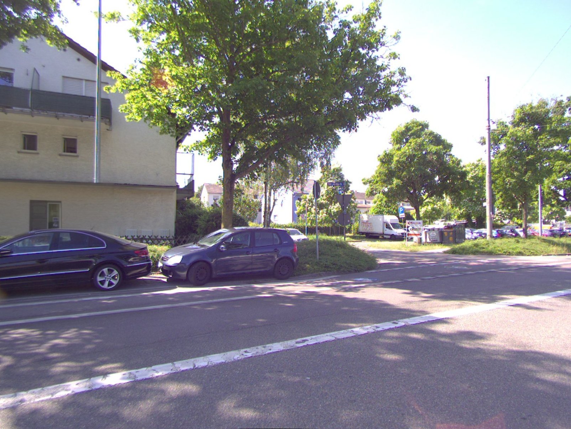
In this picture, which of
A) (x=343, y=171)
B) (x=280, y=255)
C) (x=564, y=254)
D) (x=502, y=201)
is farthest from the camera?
(x=343, y=171)

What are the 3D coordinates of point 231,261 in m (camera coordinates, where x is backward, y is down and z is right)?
(-9.66, 1.24, -1.50)

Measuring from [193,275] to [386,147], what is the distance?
23.6 m

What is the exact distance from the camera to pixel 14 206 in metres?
15.5

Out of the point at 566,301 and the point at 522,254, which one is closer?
the point at 566,301

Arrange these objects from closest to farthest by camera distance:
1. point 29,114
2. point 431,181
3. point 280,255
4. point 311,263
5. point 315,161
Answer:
1. point 280,255
2. point 311,263
3. point 29,114
4. point 315,161
5. point 431,181

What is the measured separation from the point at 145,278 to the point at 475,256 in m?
14.9

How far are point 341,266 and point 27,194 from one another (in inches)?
566

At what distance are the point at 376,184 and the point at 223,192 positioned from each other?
17.6 metres

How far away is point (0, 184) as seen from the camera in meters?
15.2

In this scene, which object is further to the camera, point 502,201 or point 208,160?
point 502,201

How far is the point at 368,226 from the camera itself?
4764cm

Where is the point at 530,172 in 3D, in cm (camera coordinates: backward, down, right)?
(-2308, -262, 1575)

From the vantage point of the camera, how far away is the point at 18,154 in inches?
611

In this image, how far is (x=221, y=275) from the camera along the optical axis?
10286mm

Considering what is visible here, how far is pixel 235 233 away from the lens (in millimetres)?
11332

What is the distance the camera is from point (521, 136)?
22.4m

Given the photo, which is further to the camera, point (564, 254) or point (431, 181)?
point (431, 181)

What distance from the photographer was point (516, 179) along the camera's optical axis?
76.6 feet

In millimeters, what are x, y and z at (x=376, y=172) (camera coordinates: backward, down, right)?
(-29666, -3352, 7588)

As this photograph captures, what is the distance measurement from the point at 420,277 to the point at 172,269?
6.78 m

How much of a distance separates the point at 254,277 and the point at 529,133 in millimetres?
23762

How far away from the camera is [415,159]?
27.1 meters
